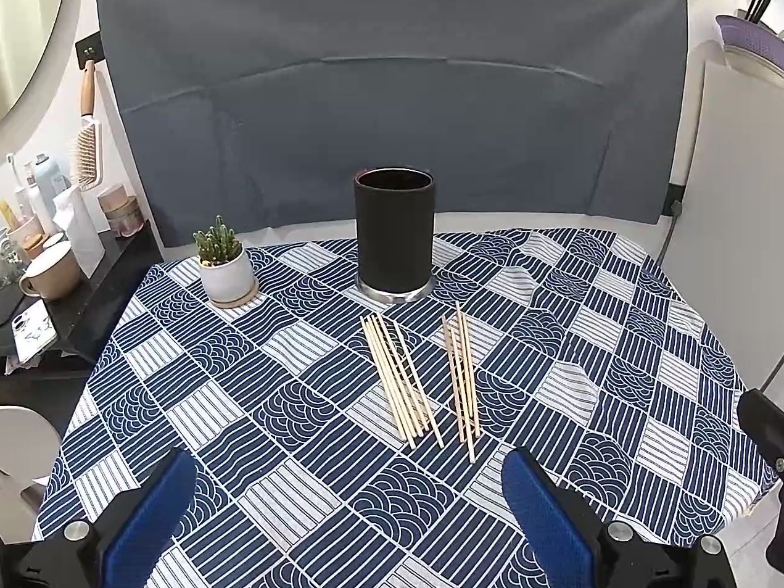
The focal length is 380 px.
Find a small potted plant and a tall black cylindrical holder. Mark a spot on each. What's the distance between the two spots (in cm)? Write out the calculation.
Small potted plant: at (226, 266), depth ~ 49.3 cm
Tall black cylindrical holder: at (394, 200), depth ~ 42.4 cm
Difference in the image plane ~ 23.0 cm
Depth difference = 49.3 - 42.4 = 6.9 cm
Straight-line distance = sqrt(difference in the image plane**2 + depth difference**2) = sqrt(23.0**2 + 6.9**2) = 24.0 cm
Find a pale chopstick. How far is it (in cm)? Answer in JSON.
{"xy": [417, 380], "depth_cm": 41.6}
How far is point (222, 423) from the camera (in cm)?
39.1
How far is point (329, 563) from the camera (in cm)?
28.0
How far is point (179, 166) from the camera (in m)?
0.603
